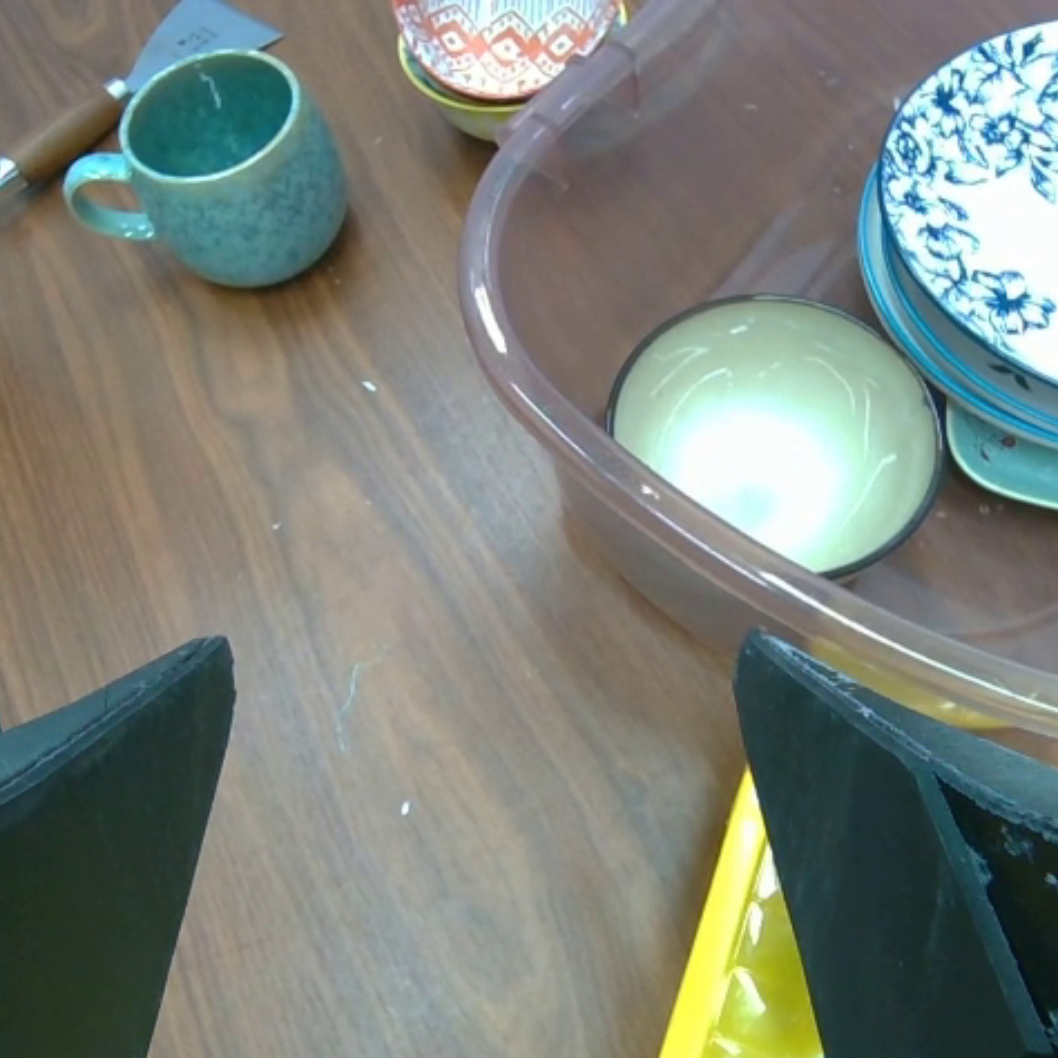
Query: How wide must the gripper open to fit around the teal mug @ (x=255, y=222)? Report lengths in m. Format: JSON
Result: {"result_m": 0.116}
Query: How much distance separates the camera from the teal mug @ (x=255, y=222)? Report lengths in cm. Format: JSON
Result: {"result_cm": 43.1}
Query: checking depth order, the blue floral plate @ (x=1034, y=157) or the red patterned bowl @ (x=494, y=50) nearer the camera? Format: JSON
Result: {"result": "blue floral plate"}
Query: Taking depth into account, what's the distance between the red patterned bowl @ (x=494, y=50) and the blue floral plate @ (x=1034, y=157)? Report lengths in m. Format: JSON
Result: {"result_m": 0.276}
